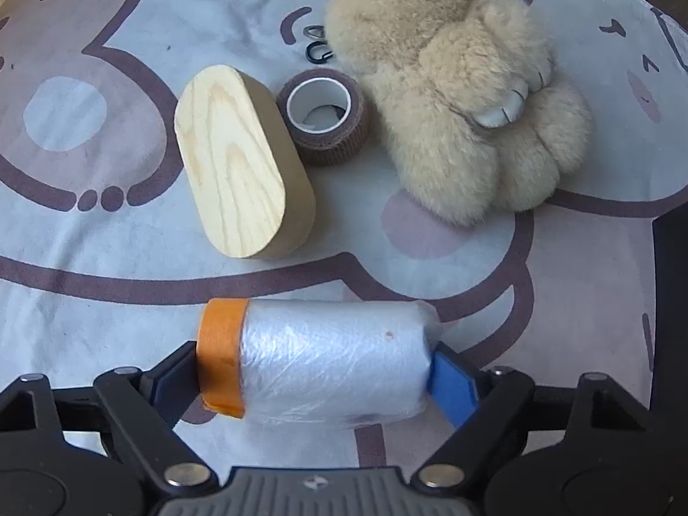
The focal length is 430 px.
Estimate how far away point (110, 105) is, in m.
0.209
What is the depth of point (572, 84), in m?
0.177
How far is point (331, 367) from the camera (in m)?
0.129
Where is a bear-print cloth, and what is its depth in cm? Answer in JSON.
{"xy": [47, 242], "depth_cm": 18.7}
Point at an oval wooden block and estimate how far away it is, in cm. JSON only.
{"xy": [246, 175], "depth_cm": 16.7}
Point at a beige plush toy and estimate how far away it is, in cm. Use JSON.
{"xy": [480, 125], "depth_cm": 17.2}
